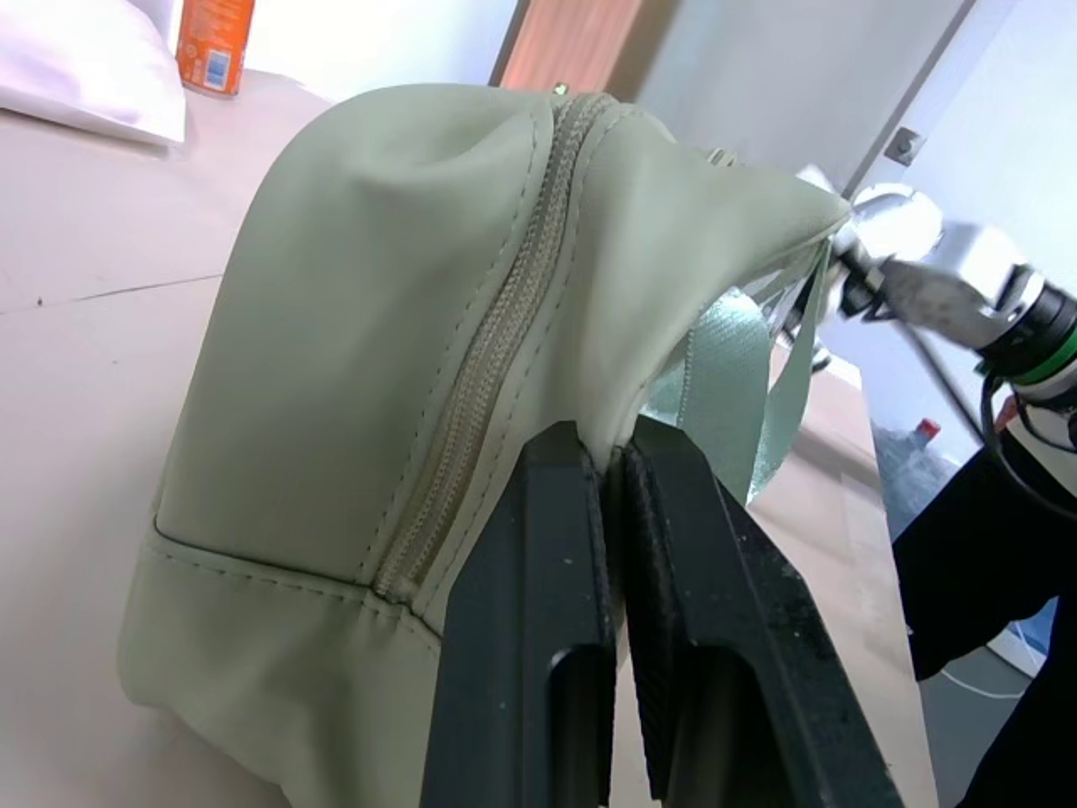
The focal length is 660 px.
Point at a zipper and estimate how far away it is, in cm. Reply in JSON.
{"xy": [446, 472], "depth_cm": 11.2}
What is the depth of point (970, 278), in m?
0.374
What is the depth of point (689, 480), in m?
0.074
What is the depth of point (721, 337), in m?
0.111
